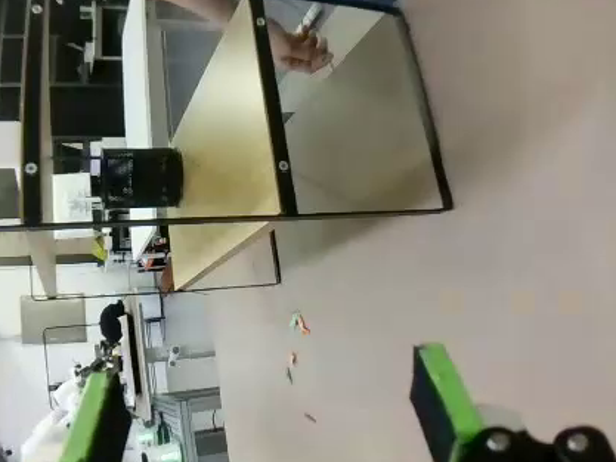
Query: Are the camera and the dark cup at x=136, y=176 separated by more than 100 cm?
Result: Nope.
Query: Depth estimate for pixel x=401, y=341, please.
Result: Roughly 53.6 cm.
Query: Report the depth value at the shelf at x=266, y=123.
Result: Roughly 40.2 cm.
Query: distance from camera to pixel x=367, y=315?
Result: I'd say 59.3 cm.
Query: From this vantage point, how far off is pixel x=266, y=459?
Result: It's 89.4 cm away.
